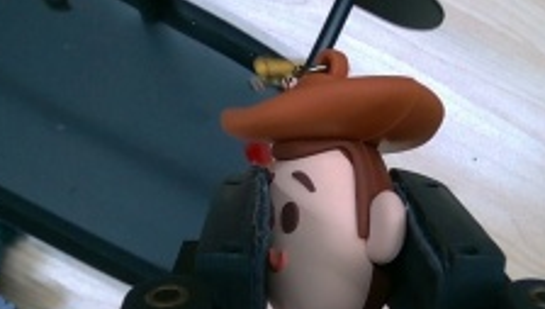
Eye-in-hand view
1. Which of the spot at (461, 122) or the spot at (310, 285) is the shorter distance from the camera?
The spot at (310, 285) is closer to the camera.
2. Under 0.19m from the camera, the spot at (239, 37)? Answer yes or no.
no
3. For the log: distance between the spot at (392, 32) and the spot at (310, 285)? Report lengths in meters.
Somewhere around 0.270m.
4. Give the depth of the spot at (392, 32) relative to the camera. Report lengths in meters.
Estimated at 0.332m.
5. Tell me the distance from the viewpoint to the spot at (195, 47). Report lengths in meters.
The camera is 0.324m from the spot at (195, 47).
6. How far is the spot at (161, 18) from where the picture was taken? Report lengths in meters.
The depth is 0.323m.
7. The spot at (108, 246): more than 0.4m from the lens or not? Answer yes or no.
no
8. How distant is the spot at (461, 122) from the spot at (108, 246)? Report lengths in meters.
Best guess: 0.229m.
